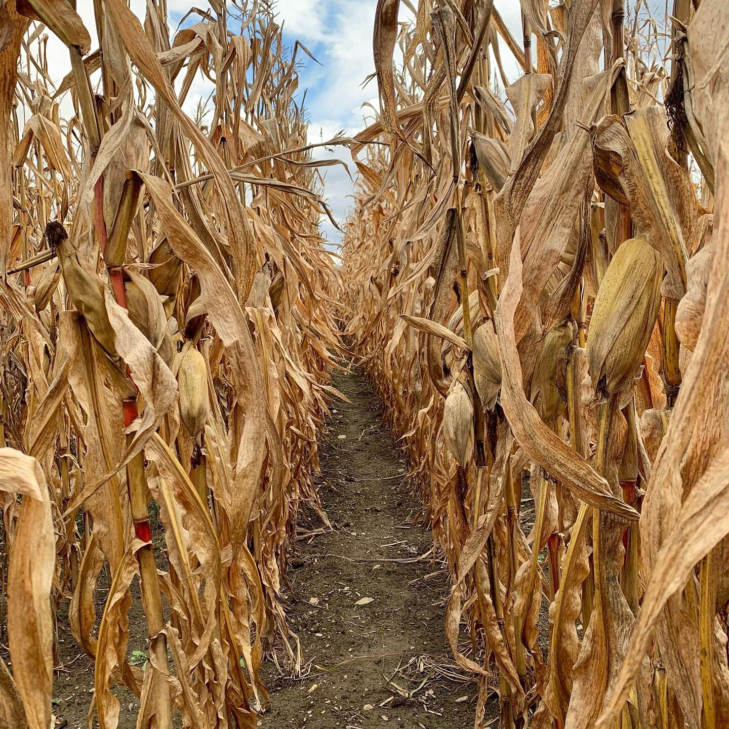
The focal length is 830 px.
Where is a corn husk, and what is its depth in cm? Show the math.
Position in the image: (623, 315)
Edges: (604, 392), (644, 236)
Apparent span = sqrt((644 - 604)^2 + (392 - 236)^2) = 161 px
Real span ≈ 20.0 cm
Distance from the camera = focal length * real span / apparent span = 830 * 20.0 / 161 = 103.1 cm
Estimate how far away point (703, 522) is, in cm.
72.3
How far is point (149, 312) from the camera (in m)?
1.309
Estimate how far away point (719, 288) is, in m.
0.715
